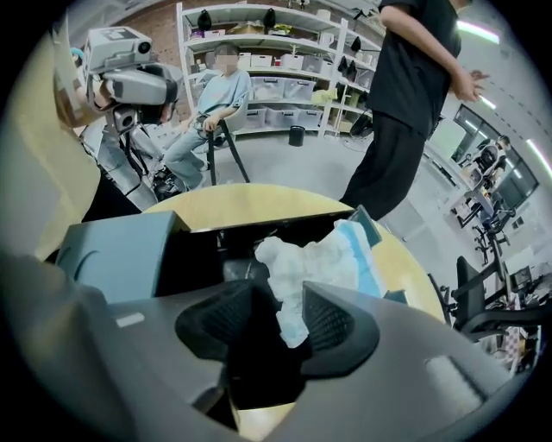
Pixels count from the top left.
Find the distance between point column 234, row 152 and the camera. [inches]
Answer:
Depth: 36.4 in.
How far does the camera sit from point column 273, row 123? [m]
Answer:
Somewhere near 1.577 m.
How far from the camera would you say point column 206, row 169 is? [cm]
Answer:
The camera is 130.9 cm from point column 206, row 169.
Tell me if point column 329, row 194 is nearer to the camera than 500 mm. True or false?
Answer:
False.
